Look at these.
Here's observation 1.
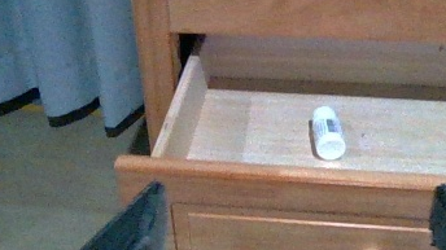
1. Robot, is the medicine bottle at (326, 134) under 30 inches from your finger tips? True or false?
True
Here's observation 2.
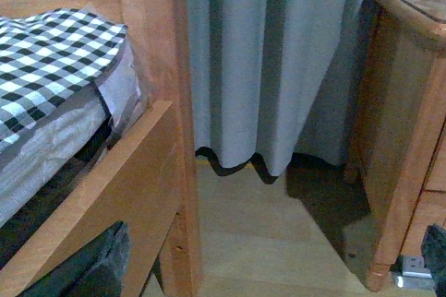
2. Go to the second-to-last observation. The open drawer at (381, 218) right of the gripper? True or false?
True
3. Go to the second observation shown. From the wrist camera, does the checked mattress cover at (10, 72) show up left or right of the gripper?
The lateral correction needed for the checked mattress cover at (10, 72) is to the left.
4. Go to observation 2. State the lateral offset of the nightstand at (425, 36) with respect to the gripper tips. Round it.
In the left-right direction, the nightstand at (425, 36) is displaced from the claw by 8 inches to the right.
